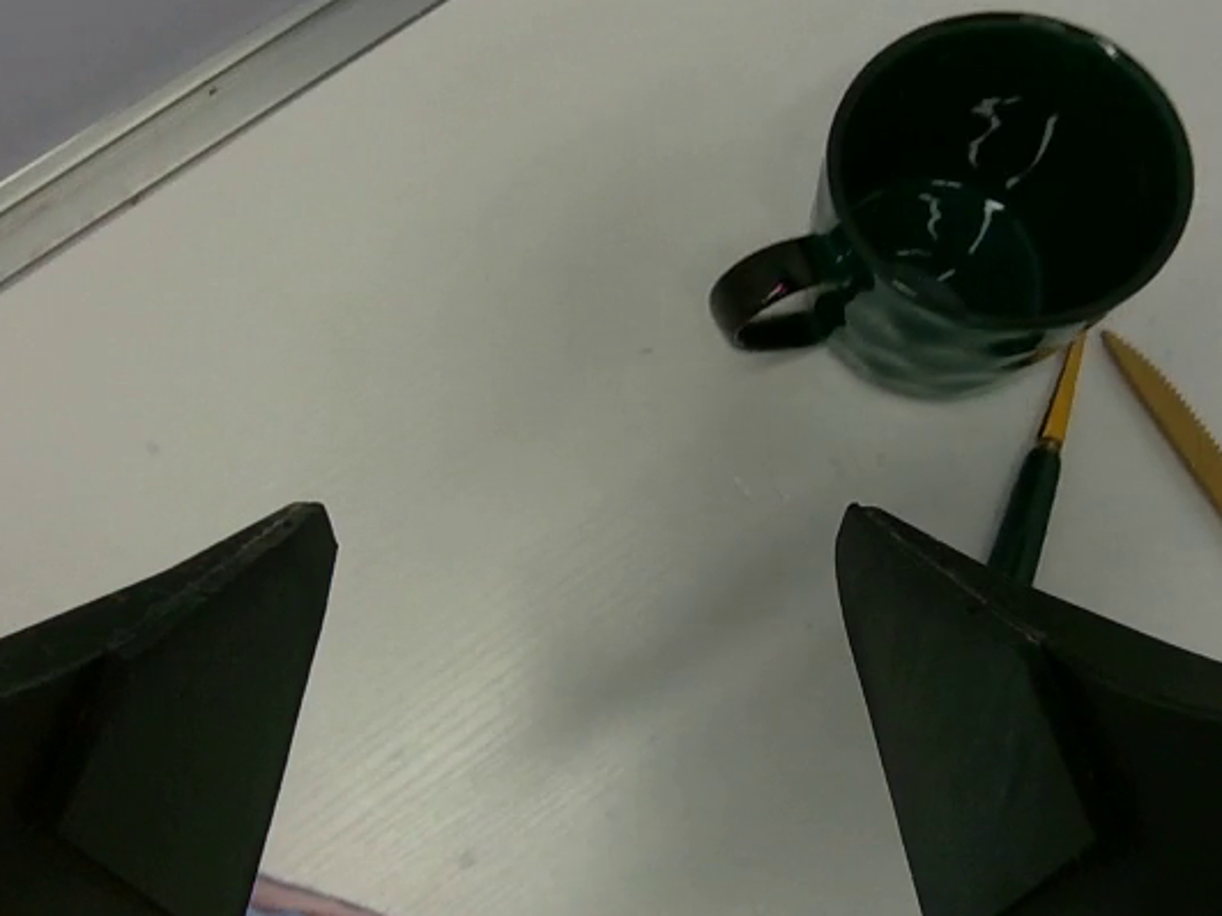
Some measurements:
In real life, the dark green mug at (1002,199) is about 112 millimetres long.
The physical width of the dark green mug at (1002,199) comes out to 79 millimetres.
Straight-line distance, the gold serrated knife at (1220,484) to the dark green mug at (1002,199): 110 millimetres.
